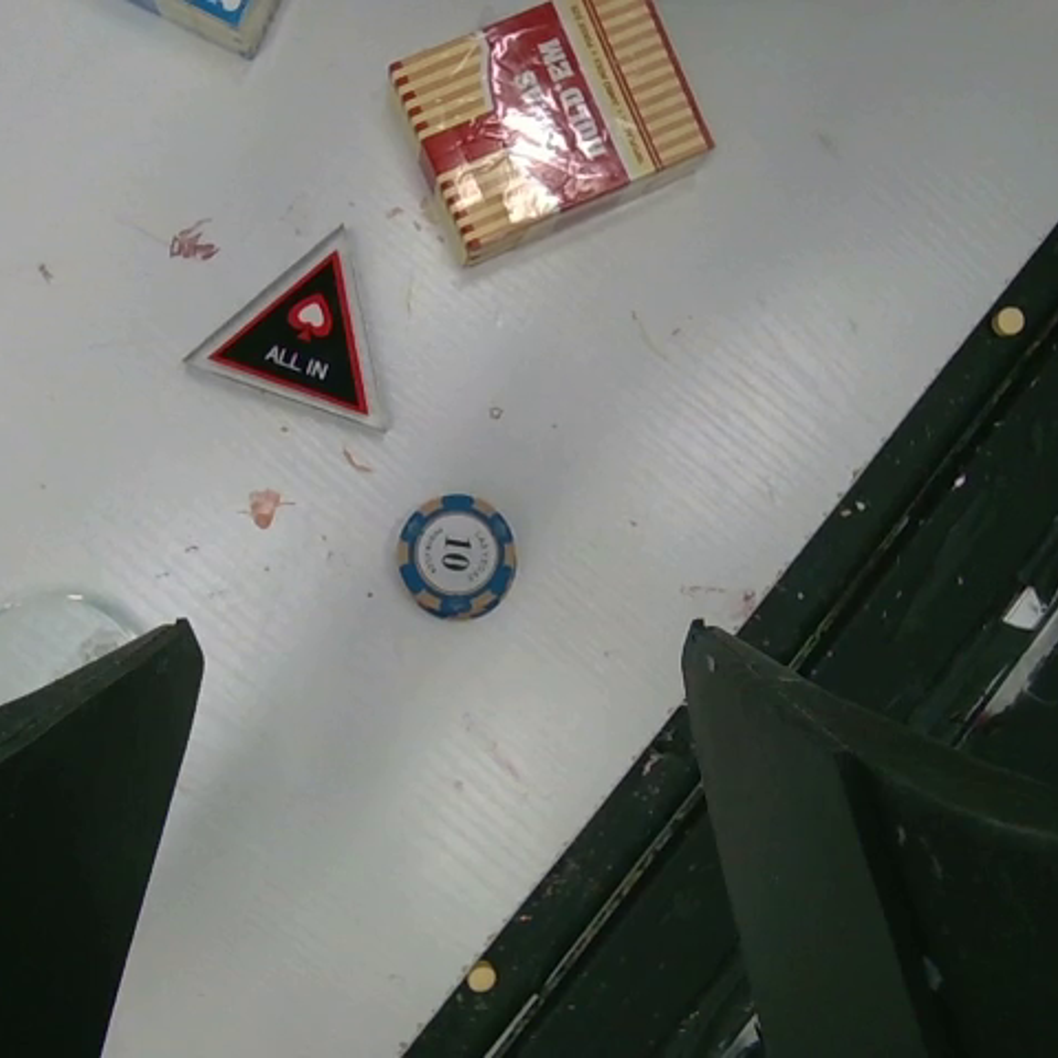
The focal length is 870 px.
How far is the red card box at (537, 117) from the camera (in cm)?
29.1
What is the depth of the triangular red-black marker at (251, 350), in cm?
28.8
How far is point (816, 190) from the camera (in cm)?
30.8
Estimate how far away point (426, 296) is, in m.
0.297
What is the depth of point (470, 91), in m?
0.276
